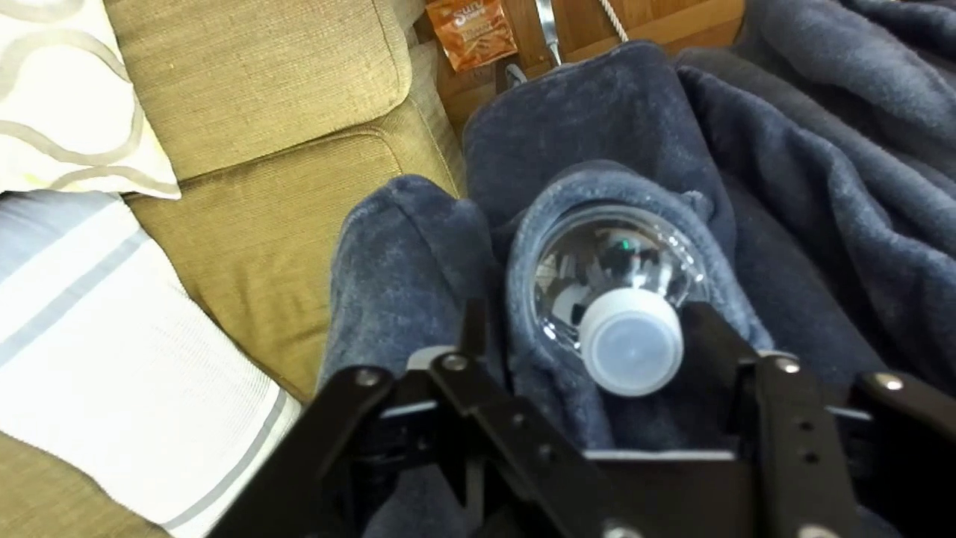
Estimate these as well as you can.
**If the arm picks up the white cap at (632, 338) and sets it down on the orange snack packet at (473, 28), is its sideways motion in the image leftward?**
yes

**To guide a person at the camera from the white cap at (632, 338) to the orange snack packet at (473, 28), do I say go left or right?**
left

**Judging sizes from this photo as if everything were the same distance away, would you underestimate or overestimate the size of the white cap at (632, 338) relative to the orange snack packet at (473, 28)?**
overestimate

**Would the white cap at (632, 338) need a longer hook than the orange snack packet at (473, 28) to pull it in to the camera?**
no

